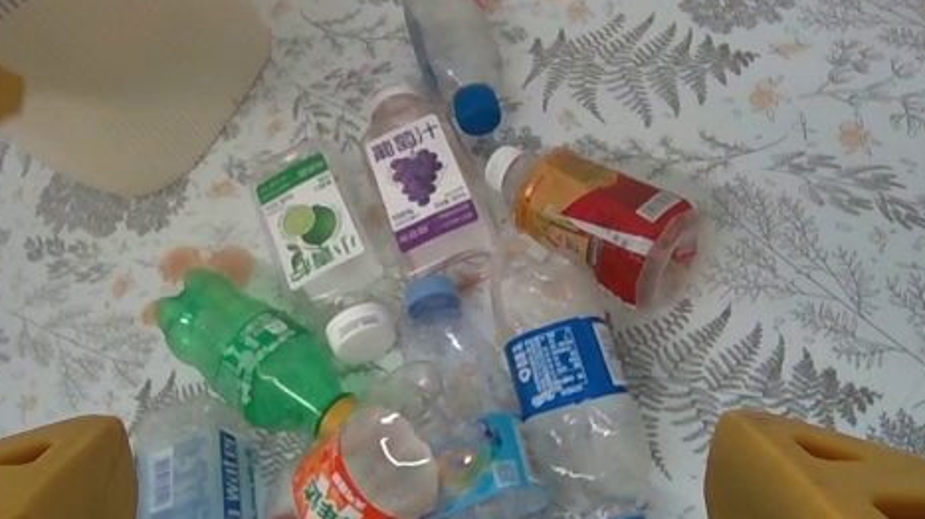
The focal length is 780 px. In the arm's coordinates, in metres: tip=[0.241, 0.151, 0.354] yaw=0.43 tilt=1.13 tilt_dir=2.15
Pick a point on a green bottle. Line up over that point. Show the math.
Green bottle: pixel (252, 353)
Where the gripper would land: below the picture
Gap right in the picture ≈ -0.188 m
Gap up in the picture ≈ 0.153 m
Picture right, in the arm's axes = (cos(yaw), sin(yaw)) = (cos(0.43), sin(0.43)) = (0.909, 0.417)
Picture up, in the arm's axes = (-sin(yaw), cos(yaw)) = (-0.417, 0.909)
Move = gap right × picture right + gap up × picture up = -0.188 × (0.909, 0.417) + 0.153 × (-0.417, 0.909) = (-0.235, 0.061) m
New position = tip + move = (0.241, 0.151) + (-0.235, 0.061) = (0.006, 0.212) m
Distance to move = √((-0.235)² + 0.061²) = 0.243 m
Lined up to begin with (within 0.02 m)? 0.243 ≥ 0.02, so no
